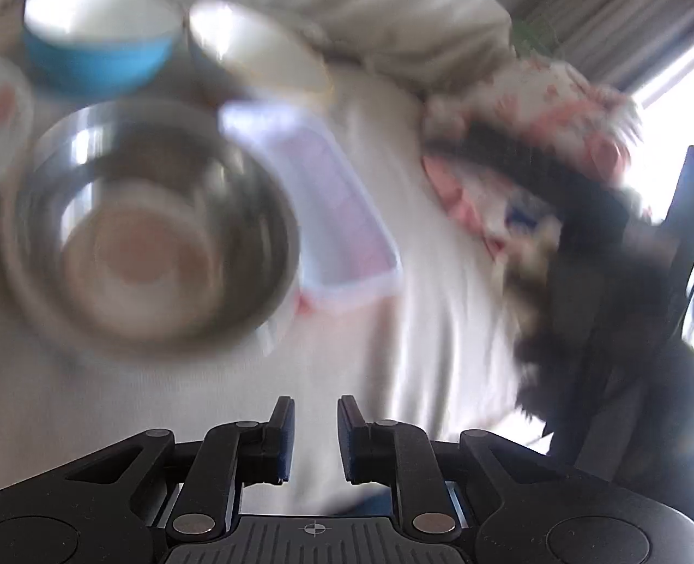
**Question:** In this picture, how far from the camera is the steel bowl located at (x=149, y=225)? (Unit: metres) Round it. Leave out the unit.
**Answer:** 0.24

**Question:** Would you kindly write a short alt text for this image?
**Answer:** A blurry wrist-camera view of a black gripper facing bowls and a tray on cream cloth.

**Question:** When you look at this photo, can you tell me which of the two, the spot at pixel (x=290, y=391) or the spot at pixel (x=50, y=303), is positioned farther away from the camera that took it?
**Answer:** spot at pixel (x=290, y=391)

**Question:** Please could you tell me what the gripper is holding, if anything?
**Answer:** Nothing; its jaws are open and empty.

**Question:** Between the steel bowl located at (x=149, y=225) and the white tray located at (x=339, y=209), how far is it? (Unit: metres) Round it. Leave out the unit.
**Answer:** 0.16

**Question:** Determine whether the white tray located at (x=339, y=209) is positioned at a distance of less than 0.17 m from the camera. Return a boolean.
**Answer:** false

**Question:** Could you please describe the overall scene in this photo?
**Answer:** Several bowls and a pale rectangular tray sit on a surface covered with cream-coloured cloth, with a shiny metal bowl the most prominent. A bundle of floral fabric and a blurry dark object are on the right, near a bright area at the edge. The view is blurred, and a black two-jawed gripper shows at the bottom.

